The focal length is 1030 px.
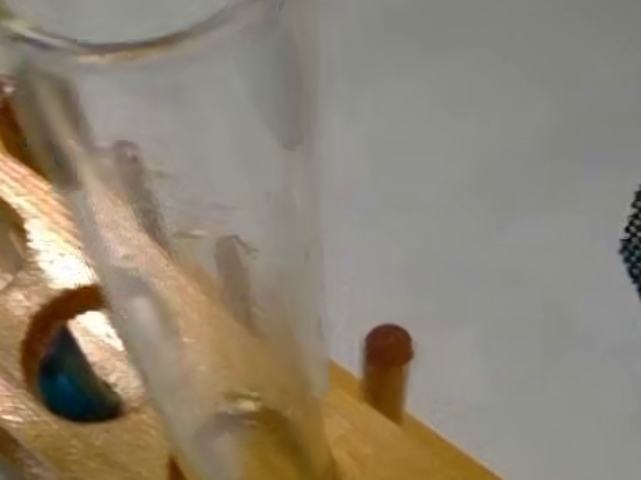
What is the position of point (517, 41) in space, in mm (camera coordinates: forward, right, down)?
(296, 53, -55)

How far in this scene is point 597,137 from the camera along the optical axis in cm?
27.8

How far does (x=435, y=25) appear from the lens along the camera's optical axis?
0.983 ft

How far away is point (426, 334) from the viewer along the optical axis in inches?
9.82

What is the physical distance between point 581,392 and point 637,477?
0.022 m

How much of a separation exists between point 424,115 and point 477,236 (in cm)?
4.0

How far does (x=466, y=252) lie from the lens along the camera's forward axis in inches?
10.28

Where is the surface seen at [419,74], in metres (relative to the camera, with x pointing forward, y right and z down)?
(0.291, 0.026, -0.045)

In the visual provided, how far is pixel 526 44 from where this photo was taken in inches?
11.62

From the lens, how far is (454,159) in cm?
27.6

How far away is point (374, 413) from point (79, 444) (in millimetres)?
42

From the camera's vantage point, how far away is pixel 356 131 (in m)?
0.281

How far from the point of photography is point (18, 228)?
0.163 metres

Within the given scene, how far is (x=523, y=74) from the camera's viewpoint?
290 mm

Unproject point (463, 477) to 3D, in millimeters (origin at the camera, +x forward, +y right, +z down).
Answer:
(141, 19, 32)

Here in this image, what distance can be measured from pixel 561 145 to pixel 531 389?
0.230 ft
